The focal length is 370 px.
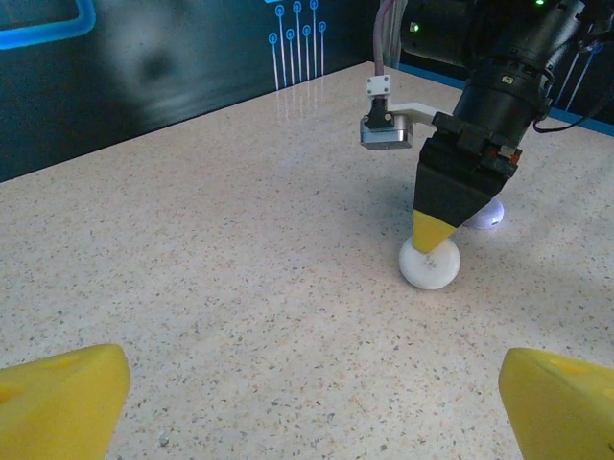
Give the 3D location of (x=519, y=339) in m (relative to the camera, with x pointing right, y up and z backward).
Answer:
(0.161, -0.084, -0.281)

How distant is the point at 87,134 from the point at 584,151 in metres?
0.667

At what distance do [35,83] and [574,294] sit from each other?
61.3 centimetres

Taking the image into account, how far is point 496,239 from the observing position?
14.40 inches

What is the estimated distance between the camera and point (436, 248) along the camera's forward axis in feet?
1.019

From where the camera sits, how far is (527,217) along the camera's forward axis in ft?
1.279

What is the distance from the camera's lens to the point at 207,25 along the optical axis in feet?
1.779

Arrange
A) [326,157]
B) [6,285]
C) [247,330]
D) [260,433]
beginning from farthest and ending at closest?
1. [326,157]
2. [6,285]
3. [247,330]
4. [260,433]

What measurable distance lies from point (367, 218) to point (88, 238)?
290mm

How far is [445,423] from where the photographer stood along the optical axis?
9.36 inches

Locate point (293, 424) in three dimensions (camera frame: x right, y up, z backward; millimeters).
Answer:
(-9, -126, -240)

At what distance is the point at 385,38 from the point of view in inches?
29.97

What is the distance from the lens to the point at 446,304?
30.8 centimetres

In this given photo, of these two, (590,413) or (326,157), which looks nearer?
(590,413)

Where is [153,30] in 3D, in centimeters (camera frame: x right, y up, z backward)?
(-20.8, 27.0, -50.0)

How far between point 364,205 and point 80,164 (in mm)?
380

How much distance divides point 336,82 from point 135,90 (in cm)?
35.0

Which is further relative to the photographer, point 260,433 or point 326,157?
point 326,157

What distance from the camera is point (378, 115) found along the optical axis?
308mm

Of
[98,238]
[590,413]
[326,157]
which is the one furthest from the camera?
[326,157]

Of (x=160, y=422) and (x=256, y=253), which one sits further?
(x=256, y=253)

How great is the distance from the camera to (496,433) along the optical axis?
23.2 cm

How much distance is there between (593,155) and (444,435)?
0.439 meters
